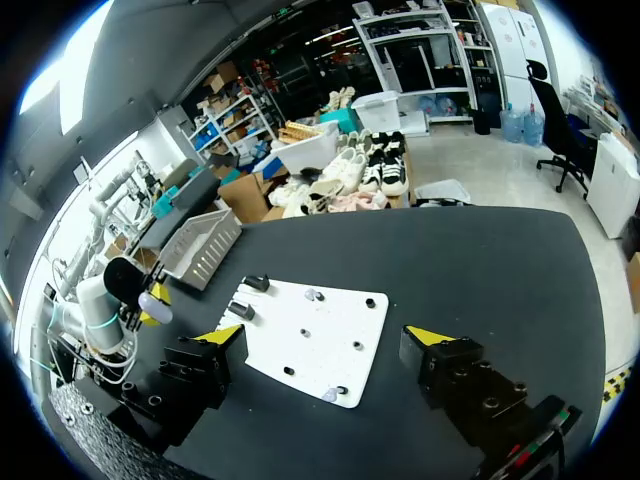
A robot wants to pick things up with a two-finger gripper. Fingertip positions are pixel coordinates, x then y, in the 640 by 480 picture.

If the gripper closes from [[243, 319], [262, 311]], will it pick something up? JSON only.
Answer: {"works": false, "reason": "slips"}

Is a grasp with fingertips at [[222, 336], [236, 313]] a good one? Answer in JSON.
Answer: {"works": false, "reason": "finger_hits_object"}

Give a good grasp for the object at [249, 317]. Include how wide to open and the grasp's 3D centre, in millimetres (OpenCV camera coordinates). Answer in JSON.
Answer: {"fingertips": [[238, 326], [253, 302]], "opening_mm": 53, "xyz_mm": [-139, 113, 345]}

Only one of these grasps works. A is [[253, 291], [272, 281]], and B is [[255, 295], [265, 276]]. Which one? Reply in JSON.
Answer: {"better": "B", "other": "slips"}

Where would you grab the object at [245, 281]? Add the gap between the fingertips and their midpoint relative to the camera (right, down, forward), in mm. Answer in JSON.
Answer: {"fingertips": [[250, 298], [265, 272]], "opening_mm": 60, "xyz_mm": [-126, 66, 383]}

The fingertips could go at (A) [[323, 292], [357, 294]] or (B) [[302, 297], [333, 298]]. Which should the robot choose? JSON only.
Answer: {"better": "B", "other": "finger_hits_object"}

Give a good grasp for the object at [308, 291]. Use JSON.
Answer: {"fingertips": [[304, 303], [329, 298]]}

